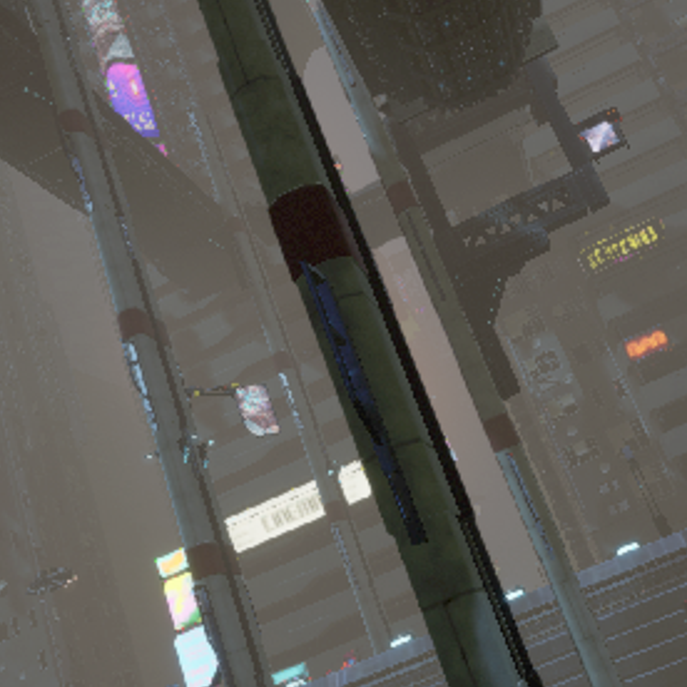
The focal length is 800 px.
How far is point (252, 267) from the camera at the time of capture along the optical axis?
47.3 meters

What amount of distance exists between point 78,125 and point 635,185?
31811mm

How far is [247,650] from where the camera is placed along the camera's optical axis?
2585 centimetres

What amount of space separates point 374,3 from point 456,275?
9.12 metres

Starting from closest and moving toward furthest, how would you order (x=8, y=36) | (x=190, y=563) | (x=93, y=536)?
(x=190, y=563)
(x=8, y=36)
(x=93, y=536)

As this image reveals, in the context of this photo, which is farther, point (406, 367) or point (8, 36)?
point (8, 36)

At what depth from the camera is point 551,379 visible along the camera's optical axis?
47.6 m

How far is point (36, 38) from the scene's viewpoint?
1427 inches

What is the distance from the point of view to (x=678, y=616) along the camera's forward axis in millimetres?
32094

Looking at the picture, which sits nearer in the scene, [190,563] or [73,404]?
[190,563]

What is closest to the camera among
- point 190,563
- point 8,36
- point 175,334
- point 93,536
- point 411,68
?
point 411,68

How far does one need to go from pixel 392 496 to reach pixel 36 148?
36.5 m

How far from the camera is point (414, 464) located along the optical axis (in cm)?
906

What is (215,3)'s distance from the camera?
39.0ft

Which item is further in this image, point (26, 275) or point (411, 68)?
point (26, 275)

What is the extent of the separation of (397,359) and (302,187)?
2493mm

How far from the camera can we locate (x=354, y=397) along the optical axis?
8688mm

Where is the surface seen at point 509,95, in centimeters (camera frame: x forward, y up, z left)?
(3106, 949, -659)

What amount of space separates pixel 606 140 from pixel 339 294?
2118 cm

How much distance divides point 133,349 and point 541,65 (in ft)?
58.1

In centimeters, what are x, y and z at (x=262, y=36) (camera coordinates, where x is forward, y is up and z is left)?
(1189, 429, 104)

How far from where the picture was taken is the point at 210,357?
192 ft

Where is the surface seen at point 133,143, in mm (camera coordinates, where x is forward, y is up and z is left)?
(42982, 9904, 10220)
